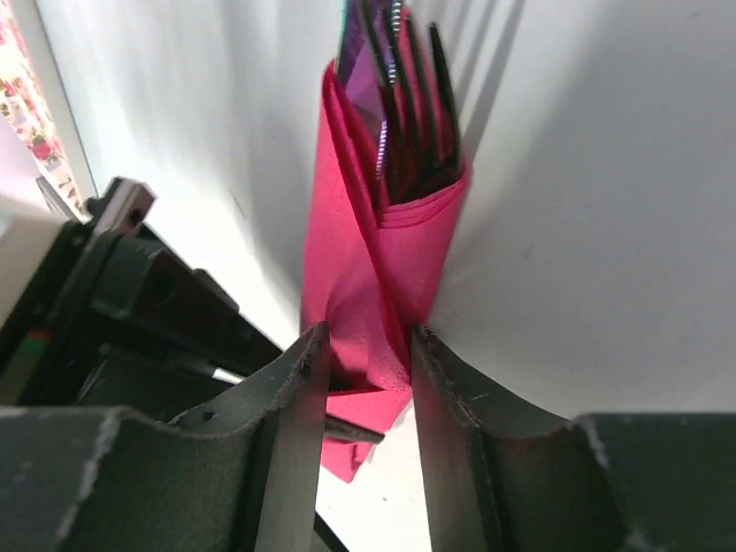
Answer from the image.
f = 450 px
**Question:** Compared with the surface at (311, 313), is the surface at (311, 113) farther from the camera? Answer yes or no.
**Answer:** No

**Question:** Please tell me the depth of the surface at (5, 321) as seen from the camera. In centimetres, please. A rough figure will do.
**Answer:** 11

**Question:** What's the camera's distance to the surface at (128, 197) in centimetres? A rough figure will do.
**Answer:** 13

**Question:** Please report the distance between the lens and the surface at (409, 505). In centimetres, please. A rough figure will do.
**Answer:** 22

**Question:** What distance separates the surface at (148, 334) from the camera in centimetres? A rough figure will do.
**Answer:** 12

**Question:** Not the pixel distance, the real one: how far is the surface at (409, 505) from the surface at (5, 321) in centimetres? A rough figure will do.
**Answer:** 19

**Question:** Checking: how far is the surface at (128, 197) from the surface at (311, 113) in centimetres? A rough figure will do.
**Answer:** 6

